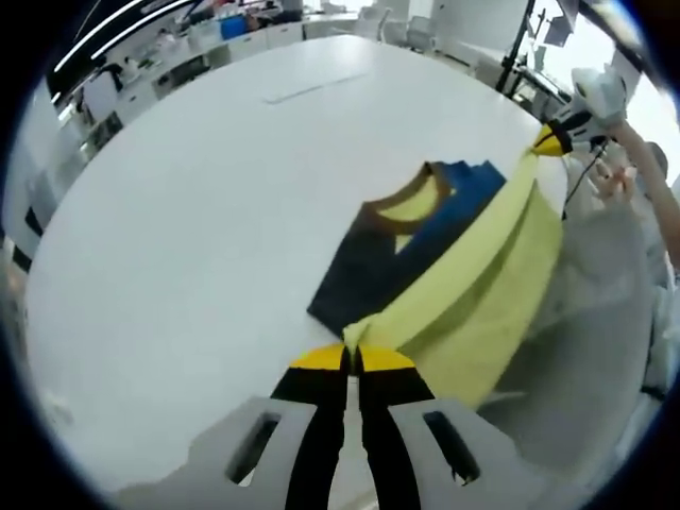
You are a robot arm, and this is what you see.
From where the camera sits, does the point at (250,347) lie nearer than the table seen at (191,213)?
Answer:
Yes.
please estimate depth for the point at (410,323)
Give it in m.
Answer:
0.133
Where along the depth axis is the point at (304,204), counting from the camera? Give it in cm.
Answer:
25.9
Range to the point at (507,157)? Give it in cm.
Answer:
33.2
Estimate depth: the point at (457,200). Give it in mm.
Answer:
266
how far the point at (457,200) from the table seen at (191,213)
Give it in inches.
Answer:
14.1
